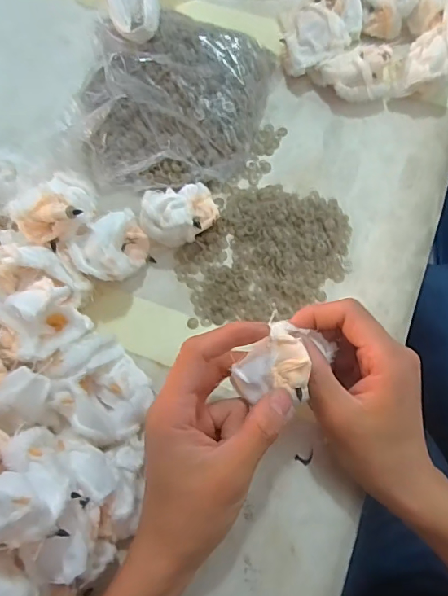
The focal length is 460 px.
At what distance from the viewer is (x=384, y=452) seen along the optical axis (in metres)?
0.27

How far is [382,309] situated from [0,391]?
275 millimetres

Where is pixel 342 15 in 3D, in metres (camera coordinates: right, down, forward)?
(0.108, -0.253, 0.437)

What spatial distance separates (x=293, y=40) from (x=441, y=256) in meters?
0.78

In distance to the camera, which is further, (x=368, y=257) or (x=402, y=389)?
(x=368, y=257)

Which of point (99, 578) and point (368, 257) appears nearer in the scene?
point (99, 578)

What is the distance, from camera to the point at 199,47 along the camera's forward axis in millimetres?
404

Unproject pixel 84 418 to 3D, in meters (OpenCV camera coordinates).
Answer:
(-0.092, 0.081, 0.306)

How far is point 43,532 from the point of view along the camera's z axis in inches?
9.31

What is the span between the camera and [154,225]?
1.199 ft

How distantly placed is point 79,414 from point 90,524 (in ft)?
0.23

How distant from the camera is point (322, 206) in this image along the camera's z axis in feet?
1.28

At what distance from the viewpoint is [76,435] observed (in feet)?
0.99

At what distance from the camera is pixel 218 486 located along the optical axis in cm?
25.0

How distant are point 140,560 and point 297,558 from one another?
0.11 metres

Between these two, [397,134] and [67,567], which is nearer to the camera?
[67,567]

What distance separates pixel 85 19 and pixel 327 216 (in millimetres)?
325

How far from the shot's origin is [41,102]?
0.47 meters

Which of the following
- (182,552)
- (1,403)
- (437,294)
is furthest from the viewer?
(437,294)

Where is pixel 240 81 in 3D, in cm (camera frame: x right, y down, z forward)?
(1.5, -17.8, 40.0)

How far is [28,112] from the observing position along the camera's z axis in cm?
46.3

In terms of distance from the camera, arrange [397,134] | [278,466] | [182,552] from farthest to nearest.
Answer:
1. [397,134]
2. [278,466]
3. [182,552]

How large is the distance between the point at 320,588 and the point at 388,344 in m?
0.17
